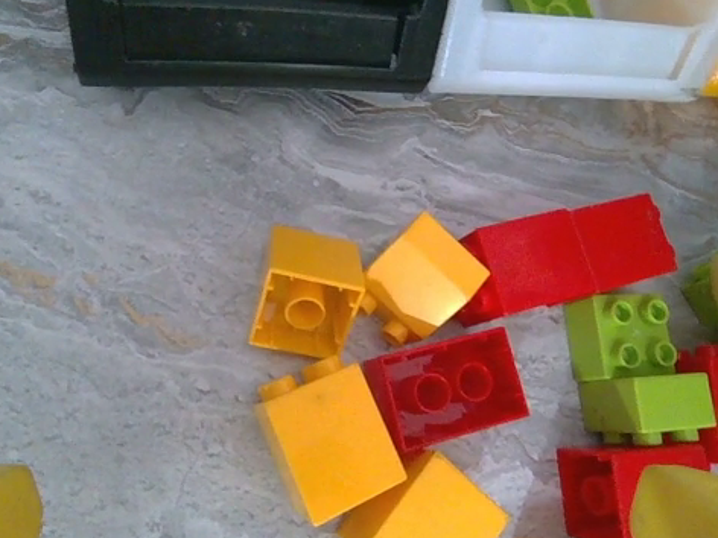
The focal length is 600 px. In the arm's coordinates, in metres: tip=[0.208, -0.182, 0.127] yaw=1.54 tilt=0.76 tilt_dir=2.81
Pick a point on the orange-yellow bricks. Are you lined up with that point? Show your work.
Orange-yellow bricks: at (327, 443)
Where the gripper would land, going straight down: (246, 469)
Error right in the picture ≈ 0.021 m
Error up in the picture ≈ 0.009 m
Picture right, in the arm's axes = (cos(yaw), sin(yaw)) = (cos(1.54), sin(1.54)) = (0.031, 1.000)
Picture up, in the arm's axes = (-sin(yaw), cos(yaw)) = (-1.000, 0.031)
Move = error right × picture right + error up × picture up = 0.021 × (0.031, 1.000) + 0.009 × (-1.000, 0.031) = (-0.008, 0.021) m
Goal = tip + move = (0.208, -0.182) + (-0.008, 0.021) = (0.200, -0.161) m
Length of the move = √((-0.008)² + 0.021²) = 0.022 m
Lined up (within 0.02 m)? 0.022 ≥ 0.02, so no
